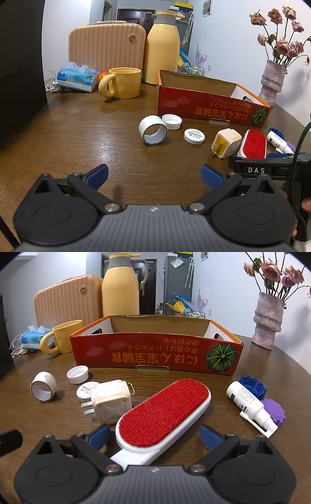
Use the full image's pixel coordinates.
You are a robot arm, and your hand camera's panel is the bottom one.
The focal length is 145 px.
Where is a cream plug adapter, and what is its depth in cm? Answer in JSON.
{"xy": [110, 401], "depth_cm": 14.2}
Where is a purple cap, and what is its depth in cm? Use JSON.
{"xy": [274, 412], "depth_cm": 15.5}
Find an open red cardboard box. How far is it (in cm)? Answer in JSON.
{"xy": [155, 357], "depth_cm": 24.4}
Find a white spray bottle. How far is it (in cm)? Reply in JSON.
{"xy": [251, 405], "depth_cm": 16.1}
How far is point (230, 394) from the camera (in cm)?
19.2
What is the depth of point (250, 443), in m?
0.072
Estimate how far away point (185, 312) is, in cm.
193.0
